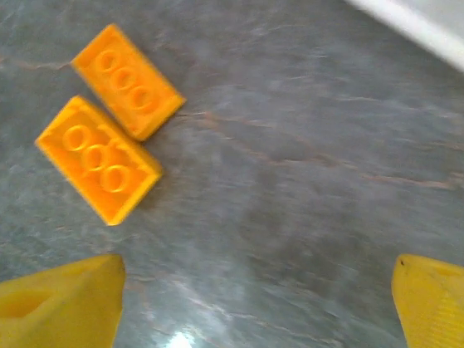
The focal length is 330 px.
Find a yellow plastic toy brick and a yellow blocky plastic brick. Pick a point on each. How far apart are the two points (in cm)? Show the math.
Yellow plastic toy brick: at (137, 95), depth ≈ 17.3 cm
Yellow blocky plastic brick: at (111, 171), depth ≈ 15.6 cm
Gap across the image ≈ 4.0 cm
Depth gap = 17.3 − 15.6 = 1.7 cm
Total distance = √(gap across the image² + depth gap²) = √(4.0² + 1.7²) = 4.3 cm
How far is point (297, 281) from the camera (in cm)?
14.9
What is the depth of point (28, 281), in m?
0.07
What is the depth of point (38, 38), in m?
0.21
